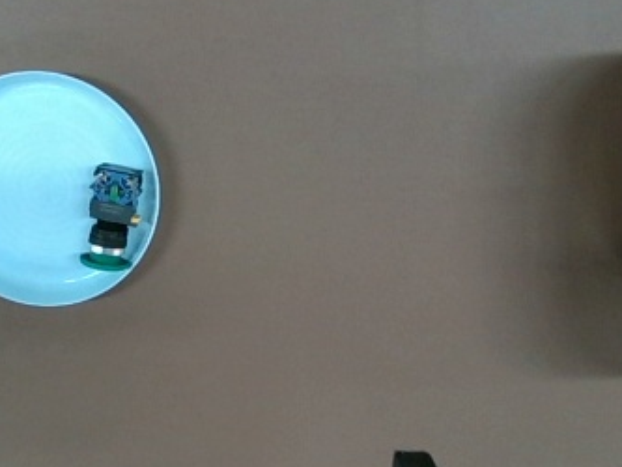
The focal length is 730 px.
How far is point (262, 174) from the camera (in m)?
0.56
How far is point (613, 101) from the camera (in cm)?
53.3
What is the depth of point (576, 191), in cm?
54.8
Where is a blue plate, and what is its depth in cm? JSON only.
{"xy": [17, 148], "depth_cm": 56.5}
